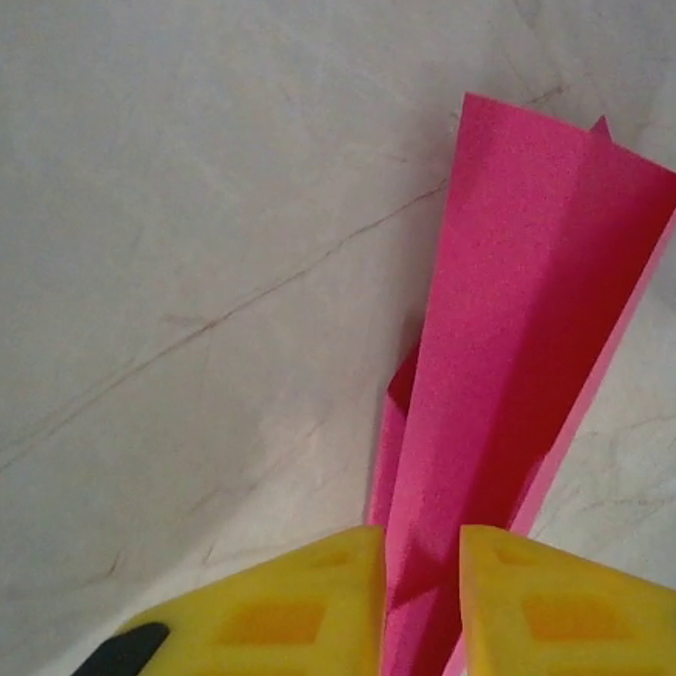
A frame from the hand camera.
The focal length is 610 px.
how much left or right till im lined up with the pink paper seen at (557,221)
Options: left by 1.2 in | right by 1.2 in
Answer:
right by 1.2 in
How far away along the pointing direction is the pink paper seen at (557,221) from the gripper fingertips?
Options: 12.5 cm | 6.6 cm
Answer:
6.6 cm
